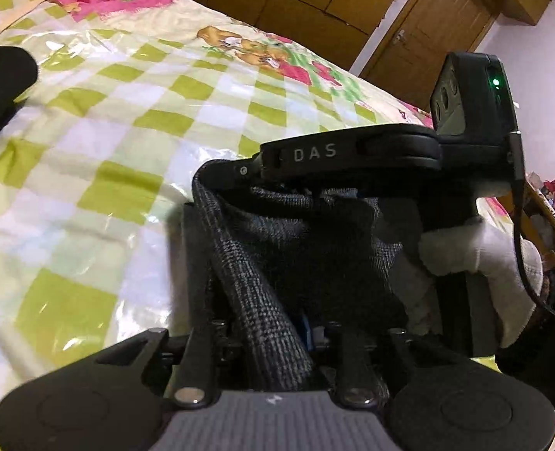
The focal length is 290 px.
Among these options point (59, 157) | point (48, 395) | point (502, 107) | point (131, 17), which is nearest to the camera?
point (48, 395)

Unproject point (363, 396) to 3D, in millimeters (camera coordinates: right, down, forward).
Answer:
(20, 39, 57)

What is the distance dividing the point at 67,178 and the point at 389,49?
3011 mm

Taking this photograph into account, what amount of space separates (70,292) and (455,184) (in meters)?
0.213

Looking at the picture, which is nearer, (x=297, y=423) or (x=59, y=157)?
(x=297, y=423)

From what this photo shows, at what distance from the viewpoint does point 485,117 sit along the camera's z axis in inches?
4.49

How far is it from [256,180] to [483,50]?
3583 millimetres

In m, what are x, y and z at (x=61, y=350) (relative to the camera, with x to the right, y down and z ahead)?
(-0.109, 0.061, 0.105)

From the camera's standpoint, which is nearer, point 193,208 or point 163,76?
point 193,208

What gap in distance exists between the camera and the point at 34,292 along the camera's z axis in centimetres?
11.8

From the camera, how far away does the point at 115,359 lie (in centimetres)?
7.0

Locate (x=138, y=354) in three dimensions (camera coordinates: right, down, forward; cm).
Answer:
(-4.3, 3.9, 7.5)

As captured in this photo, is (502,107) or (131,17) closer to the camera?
(502,107)

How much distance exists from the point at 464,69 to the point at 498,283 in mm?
117

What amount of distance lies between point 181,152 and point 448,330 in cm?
24.5

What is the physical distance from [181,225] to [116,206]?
5.1 cm

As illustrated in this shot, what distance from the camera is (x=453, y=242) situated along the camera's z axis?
124mm

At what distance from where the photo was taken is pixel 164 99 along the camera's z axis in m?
0.301

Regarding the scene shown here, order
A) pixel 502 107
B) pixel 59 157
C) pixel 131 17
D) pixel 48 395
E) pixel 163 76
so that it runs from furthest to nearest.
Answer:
pixel 131 17 → pixel 163 76 → pixel 59 157 → pixel 502 107 → pixel 48 395

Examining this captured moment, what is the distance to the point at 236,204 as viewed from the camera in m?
0.172

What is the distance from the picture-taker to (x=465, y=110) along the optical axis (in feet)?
0.390

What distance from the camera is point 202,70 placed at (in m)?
0.394

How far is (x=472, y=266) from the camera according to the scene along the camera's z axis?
0.388ft
